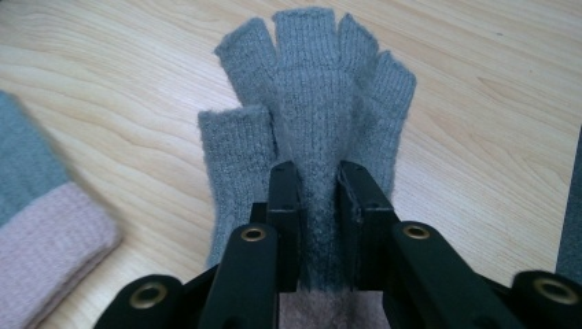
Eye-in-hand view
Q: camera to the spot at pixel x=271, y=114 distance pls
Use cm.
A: About 11.8 cm
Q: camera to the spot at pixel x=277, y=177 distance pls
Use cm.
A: About 9.0 cm
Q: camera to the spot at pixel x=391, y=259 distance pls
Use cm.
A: About 6.8 cm
